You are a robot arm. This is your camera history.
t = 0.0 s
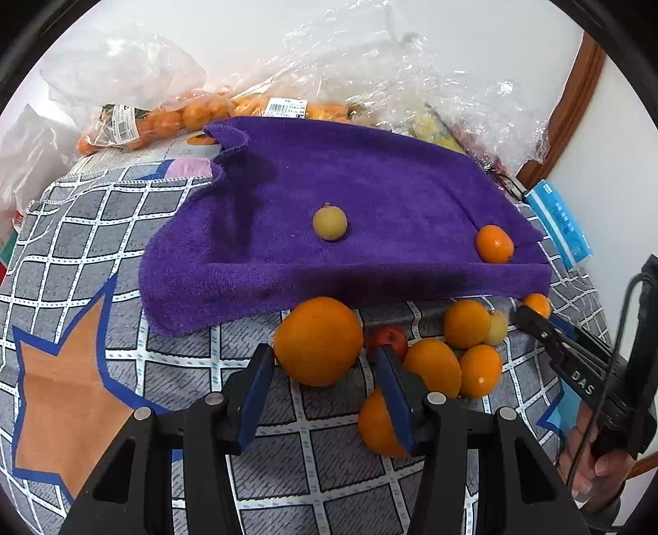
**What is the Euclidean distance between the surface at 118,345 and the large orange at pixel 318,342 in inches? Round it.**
4

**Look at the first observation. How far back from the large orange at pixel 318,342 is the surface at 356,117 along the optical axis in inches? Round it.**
7

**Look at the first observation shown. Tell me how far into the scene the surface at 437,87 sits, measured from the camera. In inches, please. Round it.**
10

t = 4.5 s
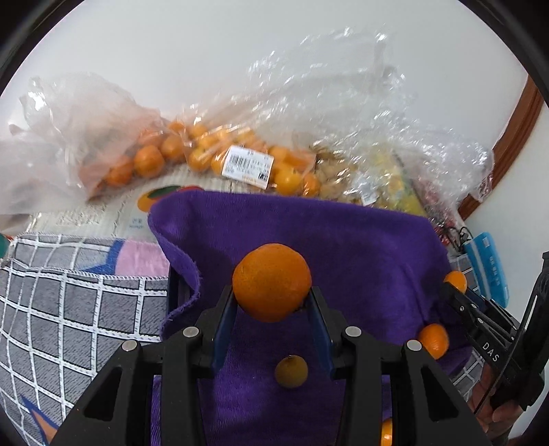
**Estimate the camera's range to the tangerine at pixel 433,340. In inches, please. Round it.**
6

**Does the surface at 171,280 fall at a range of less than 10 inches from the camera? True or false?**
true

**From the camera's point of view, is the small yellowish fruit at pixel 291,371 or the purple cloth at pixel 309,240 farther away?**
purple cloth

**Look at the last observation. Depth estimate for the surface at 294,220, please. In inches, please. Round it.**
8

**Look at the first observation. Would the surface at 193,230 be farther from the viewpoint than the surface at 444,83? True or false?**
false

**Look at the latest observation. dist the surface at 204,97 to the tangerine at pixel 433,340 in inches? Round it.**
15

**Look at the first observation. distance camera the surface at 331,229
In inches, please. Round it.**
7

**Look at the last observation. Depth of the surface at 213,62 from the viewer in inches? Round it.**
7

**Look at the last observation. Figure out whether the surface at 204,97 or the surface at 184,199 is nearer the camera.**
surface at 184,199

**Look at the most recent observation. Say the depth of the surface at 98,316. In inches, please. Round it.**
5

